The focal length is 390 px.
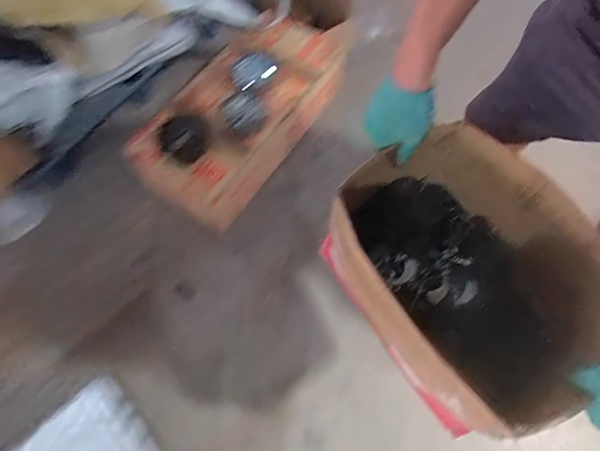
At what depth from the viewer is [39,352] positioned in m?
1.05

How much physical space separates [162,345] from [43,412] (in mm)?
332

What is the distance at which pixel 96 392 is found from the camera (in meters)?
0.84

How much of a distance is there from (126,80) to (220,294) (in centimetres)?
77.2

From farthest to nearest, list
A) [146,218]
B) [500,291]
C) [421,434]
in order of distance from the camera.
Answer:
[146,218] → [421,434] → [500,291]

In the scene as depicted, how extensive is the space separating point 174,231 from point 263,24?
30.18 inches

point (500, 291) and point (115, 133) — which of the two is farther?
point (115, 133)

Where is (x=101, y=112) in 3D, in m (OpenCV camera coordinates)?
(-0.675, -0.385, 1.319)

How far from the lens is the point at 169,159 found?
1096 mm

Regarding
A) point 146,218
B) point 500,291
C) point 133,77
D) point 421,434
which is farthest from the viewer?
point 133,77

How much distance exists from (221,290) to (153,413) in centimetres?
39.1

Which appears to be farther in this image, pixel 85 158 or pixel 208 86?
pixel 85 158

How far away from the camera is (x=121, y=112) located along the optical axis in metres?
1.37

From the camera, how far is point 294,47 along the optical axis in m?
1.27

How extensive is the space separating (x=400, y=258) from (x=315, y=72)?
81.7 centimetres

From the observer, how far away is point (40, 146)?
4.023ft

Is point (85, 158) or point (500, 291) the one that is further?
point (85, 158)

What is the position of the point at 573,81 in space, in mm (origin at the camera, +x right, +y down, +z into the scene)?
(393, -207, 558)

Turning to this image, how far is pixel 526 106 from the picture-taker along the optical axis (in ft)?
1.98

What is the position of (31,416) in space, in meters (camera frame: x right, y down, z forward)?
(-0.704, 0.500, 1.018)

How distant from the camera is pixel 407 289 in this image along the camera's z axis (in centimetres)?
60.9

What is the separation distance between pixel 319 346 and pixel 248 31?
1039 millimetres

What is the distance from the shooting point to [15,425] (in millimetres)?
999
